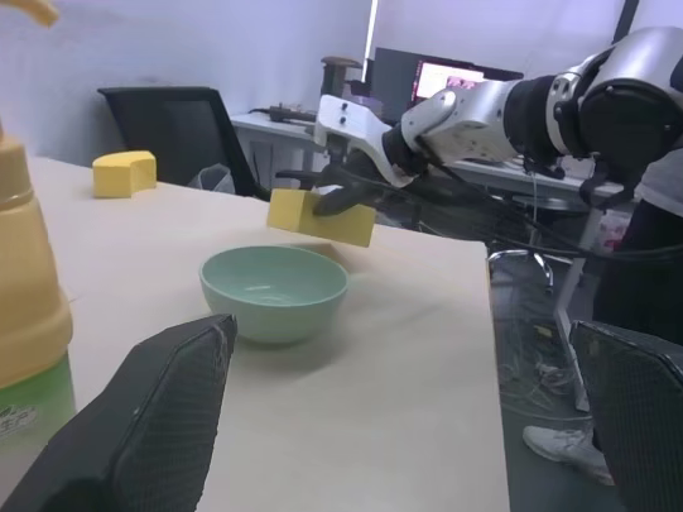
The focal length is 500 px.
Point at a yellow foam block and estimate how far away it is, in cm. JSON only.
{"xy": [123, 173], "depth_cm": 73.0}
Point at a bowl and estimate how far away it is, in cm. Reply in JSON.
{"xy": [283, 293], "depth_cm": 47.4}
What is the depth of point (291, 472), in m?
0.310
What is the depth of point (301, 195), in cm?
54.1
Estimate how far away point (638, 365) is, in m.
0.079
